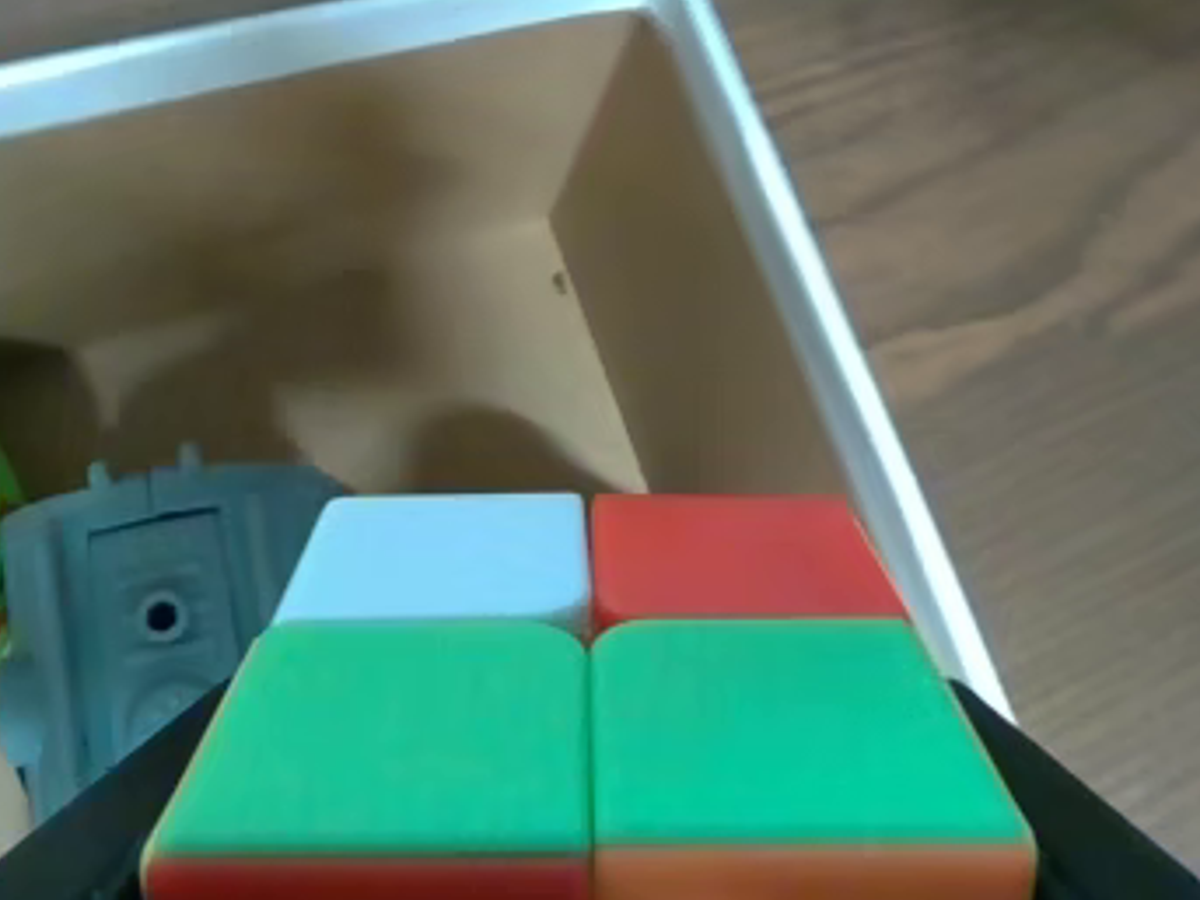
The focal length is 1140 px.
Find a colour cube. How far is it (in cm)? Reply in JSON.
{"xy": [694, 796], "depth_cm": 6.6}
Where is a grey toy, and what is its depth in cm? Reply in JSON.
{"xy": [152, 562], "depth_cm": 15.6}
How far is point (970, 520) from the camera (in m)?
0.259
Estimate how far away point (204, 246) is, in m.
0.202
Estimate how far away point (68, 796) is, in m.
0.146
